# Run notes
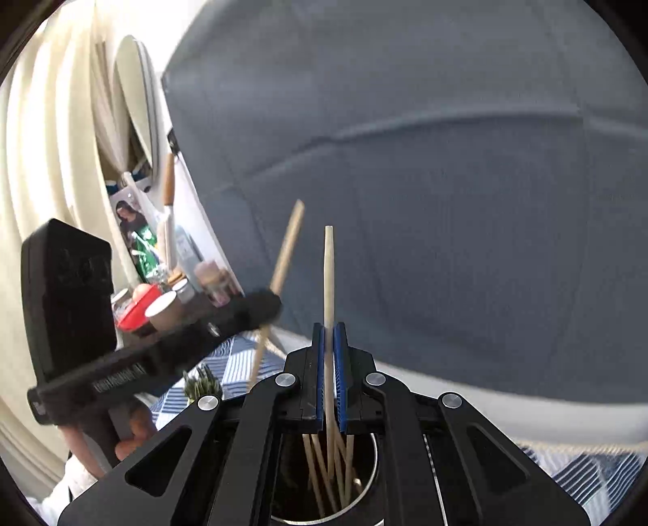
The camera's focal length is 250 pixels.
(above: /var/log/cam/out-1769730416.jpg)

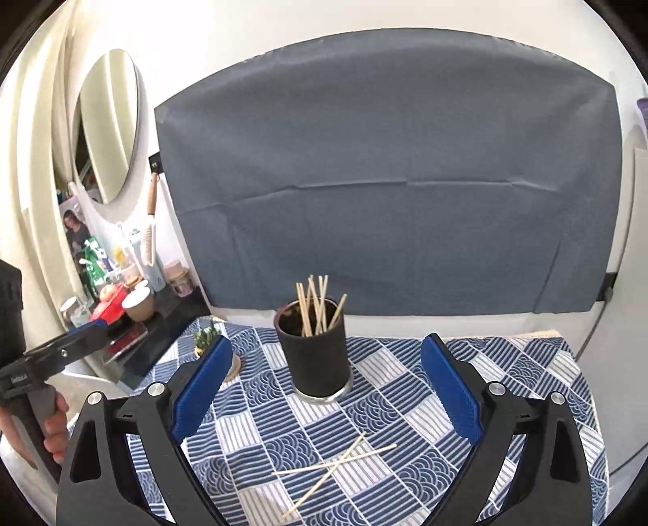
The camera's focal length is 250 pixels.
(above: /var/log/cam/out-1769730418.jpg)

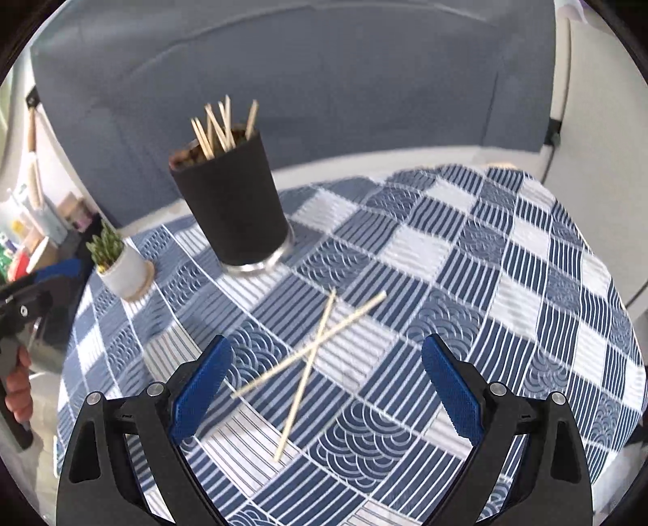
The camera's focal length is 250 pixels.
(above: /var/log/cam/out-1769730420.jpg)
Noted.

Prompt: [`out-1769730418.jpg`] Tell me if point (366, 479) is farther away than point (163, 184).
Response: nope

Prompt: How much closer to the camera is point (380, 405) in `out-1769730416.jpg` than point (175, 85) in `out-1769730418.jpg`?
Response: 0.34 m

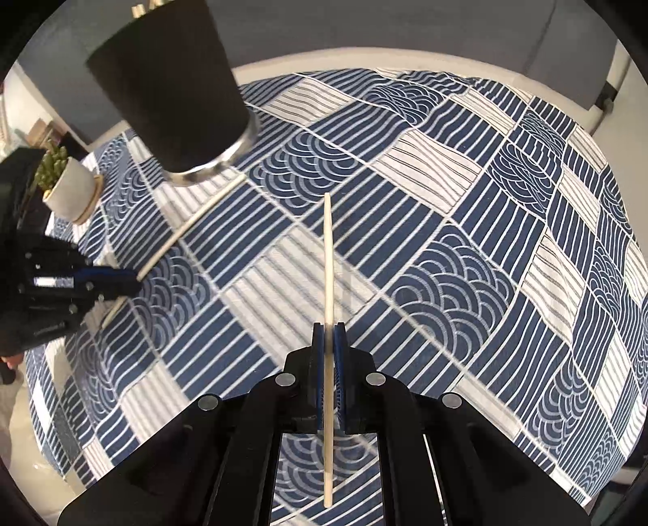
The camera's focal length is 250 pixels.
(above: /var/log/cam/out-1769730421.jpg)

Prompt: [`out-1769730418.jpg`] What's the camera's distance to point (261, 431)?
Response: 0.35 m

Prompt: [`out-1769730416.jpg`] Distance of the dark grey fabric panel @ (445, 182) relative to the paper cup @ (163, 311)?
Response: 0.58 m

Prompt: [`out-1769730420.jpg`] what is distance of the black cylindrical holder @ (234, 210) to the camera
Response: 0.24 m

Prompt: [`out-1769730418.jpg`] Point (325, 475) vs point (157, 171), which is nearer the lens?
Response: point (325, 475)

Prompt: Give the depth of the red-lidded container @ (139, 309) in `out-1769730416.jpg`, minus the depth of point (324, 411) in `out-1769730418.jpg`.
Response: 0.13 m

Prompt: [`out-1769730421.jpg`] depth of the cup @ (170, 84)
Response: 0.11 m

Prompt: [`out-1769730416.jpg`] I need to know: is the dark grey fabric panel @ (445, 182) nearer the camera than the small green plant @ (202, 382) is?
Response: yep

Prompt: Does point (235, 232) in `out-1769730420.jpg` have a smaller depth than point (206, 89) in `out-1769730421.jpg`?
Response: nope

